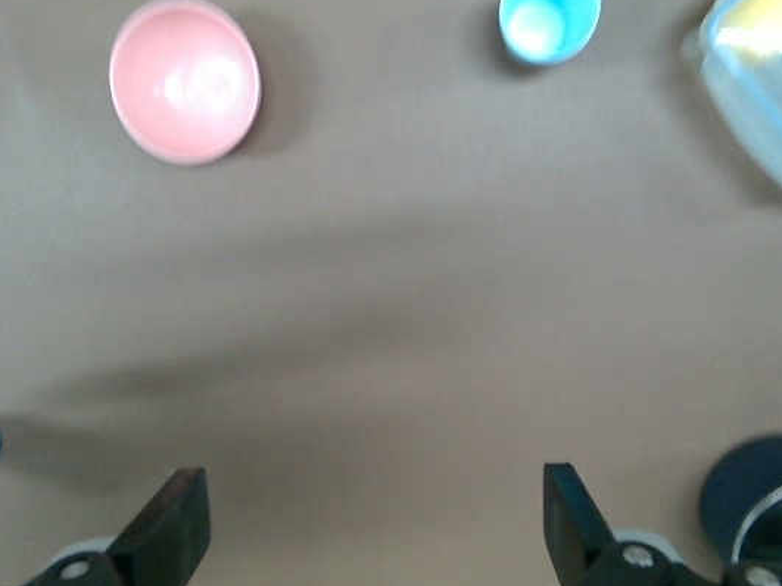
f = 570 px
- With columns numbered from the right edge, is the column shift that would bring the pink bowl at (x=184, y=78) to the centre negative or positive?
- Negative
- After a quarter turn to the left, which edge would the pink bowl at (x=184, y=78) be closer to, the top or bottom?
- Bottom
